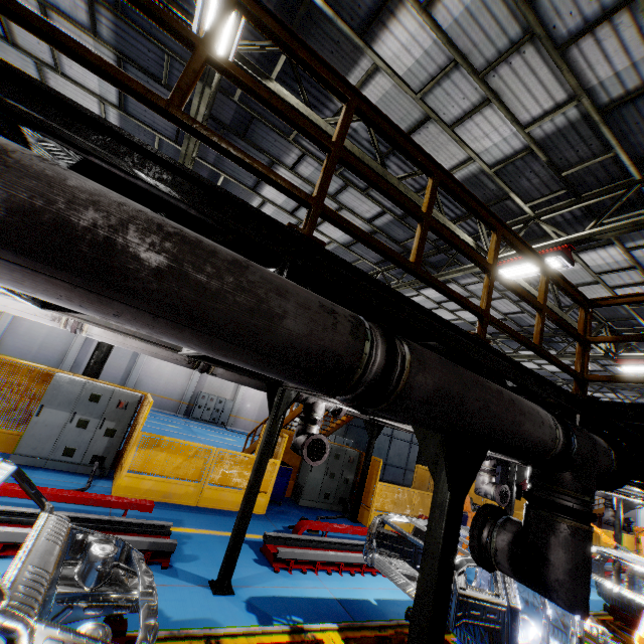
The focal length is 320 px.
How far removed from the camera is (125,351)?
925 inches

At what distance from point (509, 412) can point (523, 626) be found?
22.9ft

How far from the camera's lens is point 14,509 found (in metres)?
5.09

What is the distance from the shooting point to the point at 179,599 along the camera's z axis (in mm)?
4801

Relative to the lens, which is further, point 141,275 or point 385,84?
point 385,84

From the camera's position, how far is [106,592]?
3.44m

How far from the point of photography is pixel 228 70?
6.57 ft

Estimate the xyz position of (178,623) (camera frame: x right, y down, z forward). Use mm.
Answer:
(-1929, 4055, 4332)

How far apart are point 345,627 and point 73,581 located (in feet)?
12.6

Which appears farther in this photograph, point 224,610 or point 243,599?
point 243,599

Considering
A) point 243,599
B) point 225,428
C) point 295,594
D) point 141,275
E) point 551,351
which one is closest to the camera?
point 141,275

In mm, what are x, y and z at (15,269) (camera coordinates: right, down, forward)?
(-1018, -176, 1070)

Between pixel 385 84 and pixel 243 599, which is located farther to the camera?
pixel 385 84

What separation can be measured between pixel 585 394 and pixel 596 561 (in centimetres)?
978

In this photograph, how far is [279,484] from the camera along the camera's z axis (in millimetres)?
10586

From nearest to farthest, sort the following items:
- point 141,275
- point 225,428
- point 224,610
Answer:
1. point 141,275
2. point 224,610
3. point 225,428

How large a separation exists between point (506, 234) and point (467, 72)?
3.84 m

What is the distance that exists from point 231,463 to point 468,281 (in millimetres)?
10026

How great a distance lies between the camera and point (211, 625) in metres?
4.48

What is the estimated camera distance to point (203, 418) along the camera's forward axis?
990 inches

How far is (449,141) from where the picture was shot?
677 centimetres

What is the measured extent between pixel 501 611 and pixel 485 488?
539 centimetres

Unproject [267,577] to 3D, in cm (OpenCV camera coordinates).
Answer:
(-104, 484, 611)
